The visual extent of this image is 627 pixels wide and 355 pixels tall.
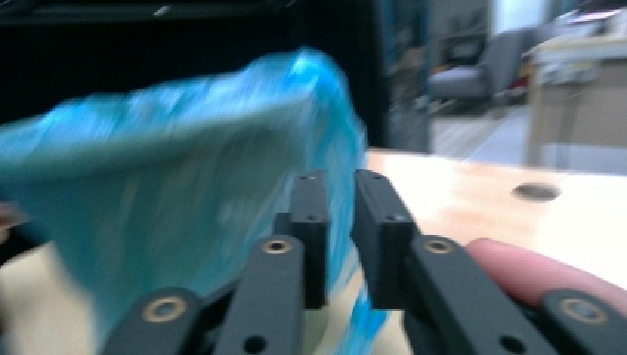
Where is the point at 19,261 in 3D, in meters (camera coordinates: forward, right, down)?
(0.463, -0.424, 0.122)

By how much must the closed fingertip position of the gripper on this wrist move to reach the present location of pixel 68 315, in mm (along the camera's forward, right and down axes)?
(224, -266, 140)

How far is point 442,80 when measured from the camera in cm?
311.3

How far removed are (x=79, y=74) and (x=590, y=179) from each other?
133.4cm

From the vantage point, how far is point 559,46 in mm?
1272

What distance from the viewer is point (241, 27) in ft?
4.56

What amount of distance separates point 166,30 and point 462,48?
448.3 cm

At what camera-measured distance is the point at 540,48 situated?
131.4 centimetres

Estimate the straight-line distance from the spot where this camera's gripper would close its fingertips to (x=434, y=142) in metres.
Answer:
2.70

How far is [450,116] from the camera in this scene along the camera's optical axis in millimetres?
3303

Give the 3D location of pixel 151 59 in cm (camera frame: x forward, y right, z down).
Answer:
(117.3, -59.1, -43.1)

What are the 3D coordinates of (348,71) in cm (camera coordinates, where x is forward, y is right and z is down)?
(151.5, 16.9, -49.8)

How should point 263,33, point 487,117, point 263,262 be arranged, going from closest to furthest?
point 263,262
point 263,33
point 487,117

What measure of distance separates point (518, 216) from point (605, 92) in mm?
1278

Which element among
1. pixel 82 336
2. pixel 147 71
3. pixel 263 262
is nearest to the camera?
pixel 263 262

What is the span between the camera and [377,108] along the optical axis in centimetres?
155.6

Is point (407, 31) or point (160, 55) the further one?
point (407, 31)

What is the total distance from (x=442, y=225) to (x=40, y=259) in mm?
558

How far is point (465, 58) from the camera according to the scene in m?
4.55

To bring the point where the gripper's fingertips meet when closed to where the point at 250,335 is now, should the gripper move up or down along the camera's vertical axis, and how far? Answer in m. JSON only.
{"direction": "down", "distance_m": 0.017}

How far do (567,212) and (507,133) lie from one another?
100.37 inches

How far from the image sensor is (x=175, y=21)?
3.909 feet

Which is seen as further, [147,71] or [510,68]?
[510,68]

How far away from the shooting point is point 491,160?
2111mm

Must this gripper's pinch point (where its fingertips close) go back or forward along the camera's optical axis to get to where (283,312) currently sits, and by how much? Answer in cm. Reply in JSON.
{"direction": "back", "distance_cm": 6.0}

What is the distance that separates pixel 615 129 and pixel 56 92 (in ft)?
6.59

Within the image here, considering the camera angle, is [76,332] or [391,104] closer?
[76,332]
